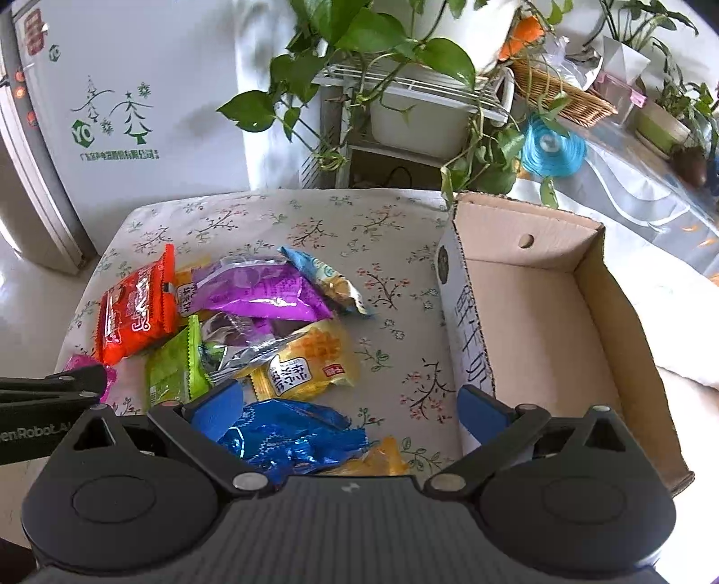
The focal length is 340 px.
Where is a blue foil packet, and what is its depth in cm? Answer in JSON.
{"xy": [283, 436], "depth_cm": 16.9}
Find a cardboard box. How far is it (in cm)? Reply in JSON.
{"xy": [543, 327], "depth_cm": 29.7}
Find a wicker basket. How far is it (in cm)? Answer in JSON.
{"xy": [588, 108], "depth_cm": 34.5}
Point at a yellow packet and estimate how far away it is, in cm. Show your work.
Position in the image: (318, 360)
Endpoints: (252, 382), (351, 347)
Size in the image = √((351 - 252)² + (382 - 347)²) = 105 px
Physical size ≈ 8.4 cm
Depth = focal length · physical size / size in the image = 340 · 8.4 / 105 = 27.2 cm
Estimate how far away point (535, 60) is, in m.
0.34
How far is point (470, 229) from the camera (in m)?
0.31
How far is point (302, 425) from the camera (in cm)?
17.9
